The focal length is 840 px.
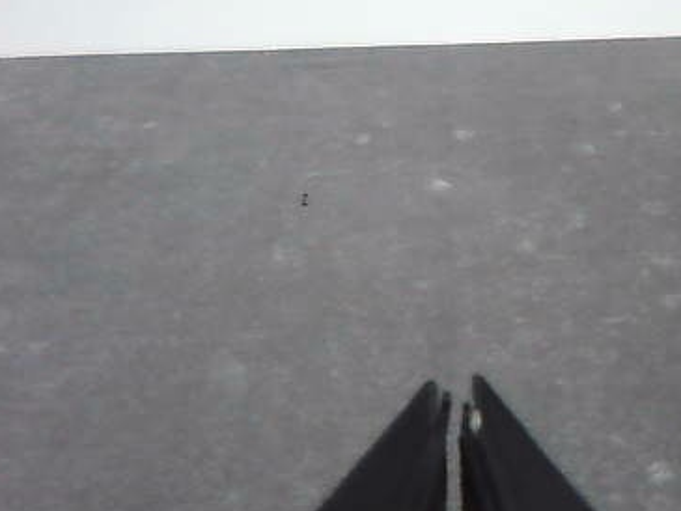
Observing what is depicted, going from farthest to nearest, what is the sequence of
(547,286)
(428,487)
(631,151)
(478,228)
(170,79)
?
(170,79) → (631,151) → (478,228) → (547,286) → (428,487)

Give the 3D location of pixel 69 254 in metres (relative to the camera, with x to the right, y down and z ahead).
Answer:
(-0.135, -0.001, 0.452)

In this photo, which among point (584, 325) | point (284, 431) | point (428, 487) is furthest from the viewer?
point (584, 325)

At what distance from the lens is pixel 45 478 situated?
31.6 centimetres

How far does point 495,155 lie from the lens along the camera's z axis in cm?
51.5

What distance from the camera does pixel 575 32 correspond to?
703mm

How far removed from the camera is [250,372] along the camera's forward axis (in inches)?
13.95

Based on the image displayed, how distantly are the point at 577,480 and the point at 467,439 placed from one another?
195mm

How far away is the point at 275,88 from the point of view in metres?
0.65

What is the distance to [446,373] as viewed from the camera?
34.0 cm

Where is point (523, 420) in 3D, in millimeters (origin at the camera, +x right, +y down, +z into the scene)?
(68, 61, 313)

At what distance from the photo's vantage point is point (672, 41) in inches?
26.92

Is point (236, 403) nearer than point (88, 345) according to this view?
Yes

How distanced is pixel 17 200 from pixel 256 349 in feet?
0.72

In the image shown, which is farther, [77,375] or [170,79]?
[170,79]

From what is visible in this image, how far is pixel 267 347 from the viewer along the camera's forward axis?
36.7cm

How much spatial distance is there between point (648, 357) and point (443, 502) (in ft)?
0.83

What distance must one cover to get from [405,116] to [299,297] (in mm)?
226

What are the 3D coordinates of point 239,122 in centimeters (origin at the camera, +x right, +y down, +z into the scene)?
(-6.9, -9.2, 59.2)

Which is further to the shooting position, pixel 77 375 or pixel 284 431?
pixel 77 375

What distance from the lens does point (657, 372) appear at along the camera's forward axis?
328mm

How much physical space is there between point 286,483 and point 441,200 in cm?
21.5

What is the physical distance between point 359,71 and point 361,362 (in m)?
0.37
